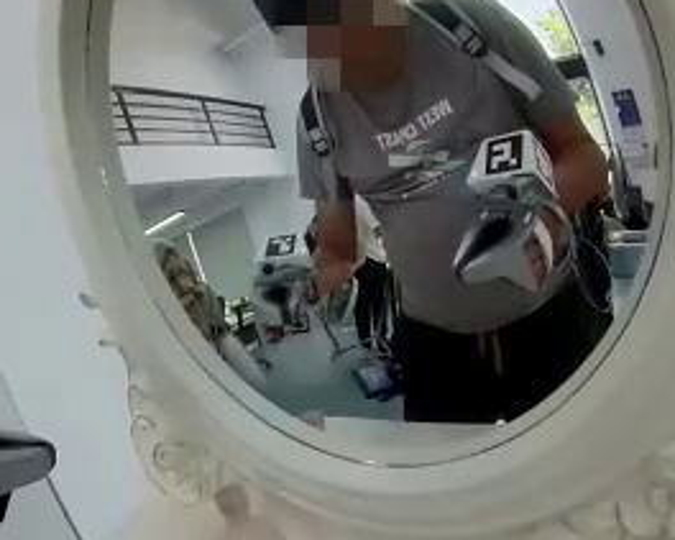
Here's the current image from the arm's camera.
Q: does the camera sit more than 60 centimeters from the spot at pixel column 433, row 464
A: No
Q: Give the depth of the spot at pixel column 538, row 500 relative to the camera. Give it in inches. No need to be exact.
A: It's about 10 inches away.
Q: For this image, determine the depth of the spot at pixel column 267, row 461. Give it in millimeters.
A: It's 323 millimeters away.
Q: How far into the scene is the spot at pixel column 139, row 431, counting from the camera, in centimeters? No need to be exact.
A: I'd say 42 centimeters.
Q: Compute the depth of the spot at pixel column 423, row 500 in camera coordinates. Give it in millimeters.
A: 275 millimeters from the camera.
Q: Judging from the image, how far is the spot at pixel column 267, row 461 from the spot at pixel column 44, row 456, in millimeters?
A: Close to 198 millimeters.
